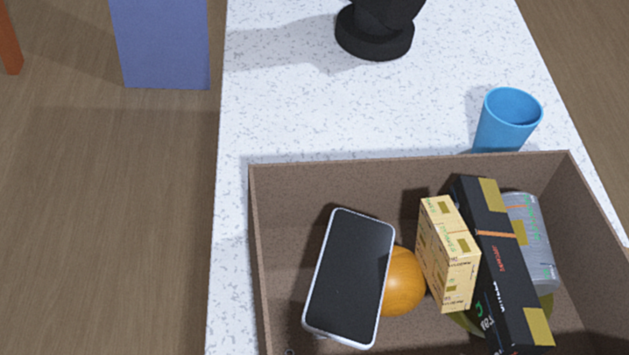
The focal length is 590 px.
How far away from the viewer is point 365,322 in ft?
1.849

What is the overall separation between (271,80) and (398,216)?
0.313m

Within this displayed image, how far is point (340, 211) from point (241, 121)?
0.282 m

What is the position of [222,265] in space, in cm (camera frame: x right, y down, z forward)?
(-10.8, 10.4, 69.6)

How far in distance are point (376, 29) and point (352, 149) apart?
0.772 ft

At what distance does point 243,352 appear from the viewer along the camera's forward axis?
24.73 inches

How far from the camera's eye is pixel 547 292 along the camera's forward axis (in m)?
0.669

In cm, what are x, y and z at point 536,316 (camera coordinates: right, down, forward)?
(21.1, 13.3, 56.2)

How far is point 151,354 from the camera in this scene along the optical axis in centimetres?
139.0

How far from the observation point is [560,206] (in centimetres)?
72.1

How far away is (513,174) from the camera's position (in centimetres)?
72.1

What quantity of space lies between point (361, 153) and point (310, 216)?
15.5 centimetres

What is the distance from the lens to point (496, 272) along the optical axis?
0.583m

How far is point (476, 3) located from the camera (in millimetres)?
1119

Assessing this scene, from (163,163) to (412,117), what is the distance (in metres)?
1.069

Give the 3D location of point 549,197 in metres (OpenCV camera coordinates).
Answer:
(0.294, 0.025, 0.743)

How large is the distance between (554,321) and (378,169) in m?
0.271

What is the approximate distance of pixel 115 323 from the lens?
1431mm
